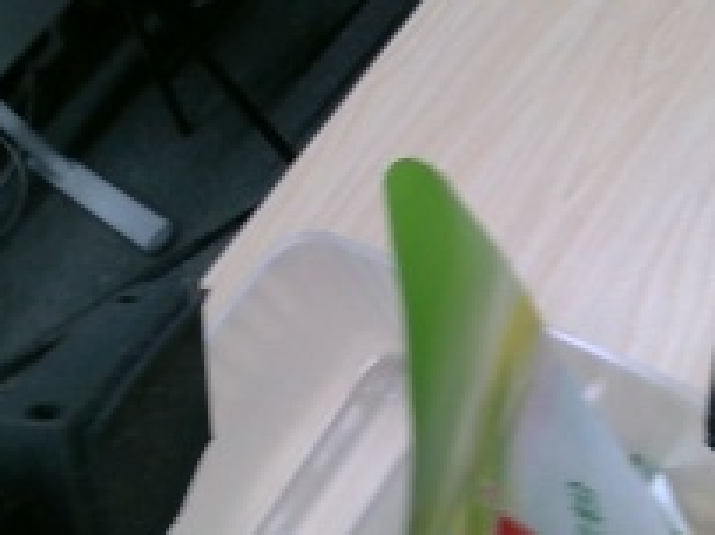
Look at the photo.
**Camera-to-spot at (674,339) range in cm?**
31.9

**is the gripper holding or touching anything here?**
I can't tell, as the gripper's fingers aren't clearly in view.

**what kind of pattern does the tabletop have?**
pale wood grain

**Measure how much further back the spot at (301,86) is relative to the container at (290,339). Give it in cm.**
122.2

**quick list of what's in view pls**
A table, a translucent plastic bin, a glossy packet, a dark box-like object, a grey metal leg and some cable on a dark floor.

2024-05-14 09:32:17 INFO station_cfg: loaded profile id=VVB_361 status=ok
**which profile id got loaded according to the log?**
VVB_361

